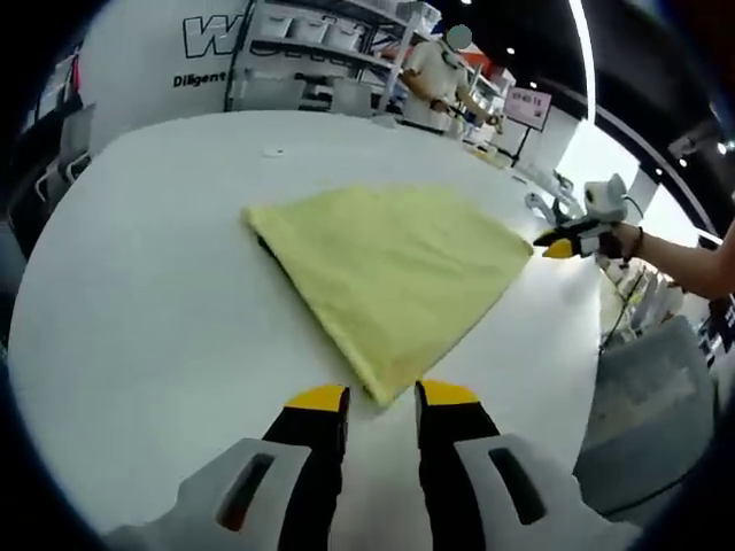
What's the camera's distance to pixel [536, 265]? 13.5 in
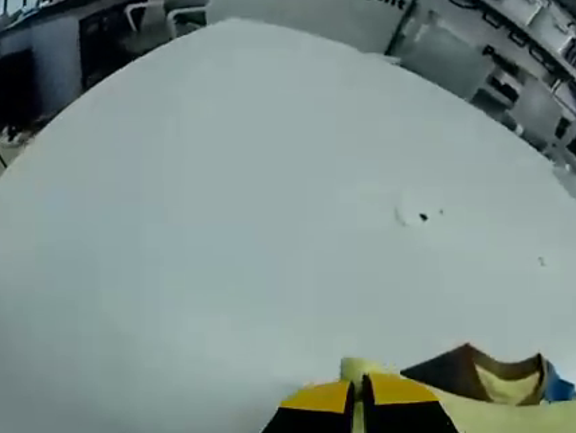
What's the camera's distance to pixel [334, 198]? 10.4 in
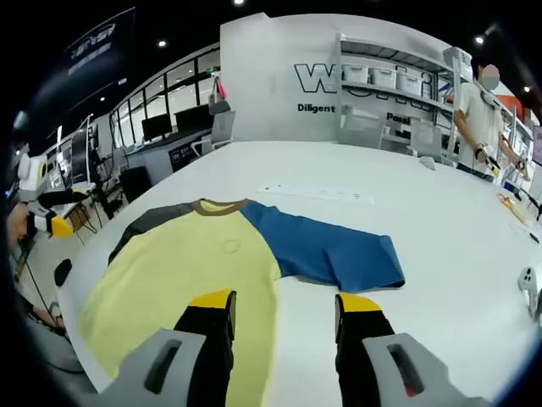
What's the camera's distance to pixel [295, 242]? 11.4 in
